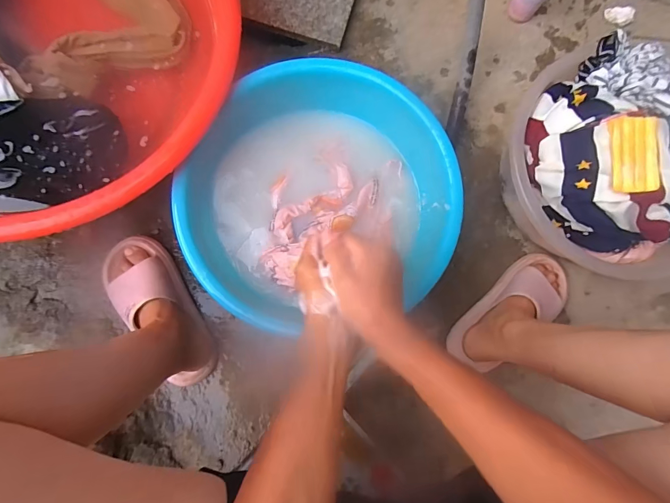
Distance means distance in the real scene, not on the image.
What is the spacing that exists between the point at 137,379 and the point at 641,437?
0.498 m

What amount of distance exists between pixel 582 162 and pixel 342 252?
15.38 inches

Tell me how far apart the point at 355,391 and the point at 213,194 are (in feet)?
1.302

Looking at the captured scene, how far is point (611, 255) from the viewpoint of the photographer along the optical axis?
59.6cm

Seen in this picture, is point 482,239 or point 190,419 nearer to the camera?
point 190,419

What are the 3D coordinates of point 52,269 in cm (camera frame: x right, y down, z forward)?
(-47.5, 3.1, 62.0)

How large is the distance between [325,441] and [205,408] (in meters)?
0.364

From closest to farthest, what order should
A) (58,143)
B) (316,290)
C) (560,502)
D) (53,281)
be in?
(560,502) → (316,290) → (58,143) → (53,281)

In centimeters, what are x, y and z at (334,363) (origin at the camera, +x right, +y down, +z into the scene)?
(0.0, 10.5, 34.5)

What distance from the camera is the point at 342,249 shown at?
0.344 m

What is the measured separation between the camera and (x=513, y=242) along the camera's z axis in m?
0.685

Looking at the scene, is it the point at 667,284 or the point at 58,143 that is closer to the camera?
the point at 58,143

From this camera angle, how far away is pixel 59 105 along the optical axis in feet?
1.829

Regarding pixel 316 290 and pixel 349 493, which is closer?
pixel 316 290

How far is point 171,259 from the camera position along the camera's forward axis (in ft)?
2.039

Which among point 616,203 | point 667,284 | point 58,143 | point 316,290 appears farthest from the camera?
point 667,284

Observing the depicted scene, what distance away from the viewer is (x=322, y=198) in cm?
60.7

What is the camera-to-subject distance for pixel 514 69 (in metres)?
0.729

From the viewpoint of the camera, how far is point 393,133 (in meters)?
0.600

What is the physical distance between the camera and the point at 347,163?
628mm

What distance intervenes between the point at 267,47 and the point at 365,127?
28.0 cm

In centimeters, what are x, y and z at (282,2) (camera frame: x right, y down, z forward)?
(-9.8, -46.8, 69.4)

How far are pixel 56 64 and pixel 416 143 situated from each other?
57.0 cm
